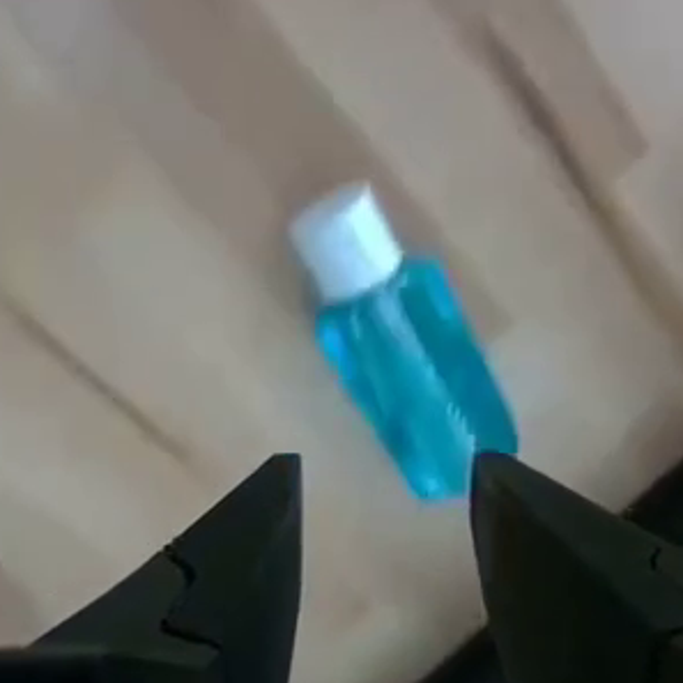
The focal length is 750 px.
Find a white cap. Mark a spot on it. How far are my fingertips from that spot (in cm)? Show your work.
Where the fingertips would meet: pixel (400, 493), depth: about 10.9 cm
White cap: pixel (346, 244), depth: about 17.8 cm
Forward = object depth - fingertip depth = 17.8 - 10.9 = 6.9 cm
Right of the fingertips: about -0.6 cm
Down from the fingertips: about -4.7 cm
Distance = sqrt(forward^2 + right^2 + down^2) = sqrt(6.9^2 + (-0.6)^2 + (-4.7)^2) = 8.4 cm
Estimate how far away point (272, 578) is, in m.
0.08
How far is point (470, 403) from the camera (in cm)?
20.4
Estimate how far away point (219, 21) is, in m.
0.17
